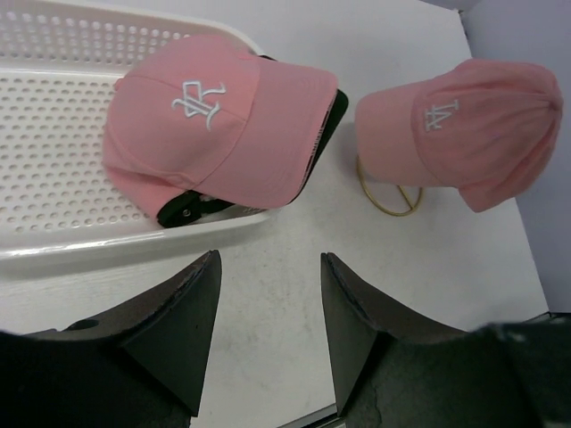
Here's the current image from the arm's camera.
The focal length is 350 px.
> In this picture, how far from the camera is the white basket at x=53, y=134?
About 37.2 cm
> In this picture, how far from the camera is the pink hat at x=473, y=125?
About 39.2 cm
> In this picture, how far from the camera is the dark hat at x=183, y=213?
About 39.7 cm
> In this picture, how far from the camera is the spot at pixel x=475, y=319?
About 61.0 cm
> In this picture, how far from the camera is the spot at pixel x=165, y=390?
About 8.2 cm
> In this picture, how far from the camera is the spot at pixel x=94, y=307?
About 35.7 cm
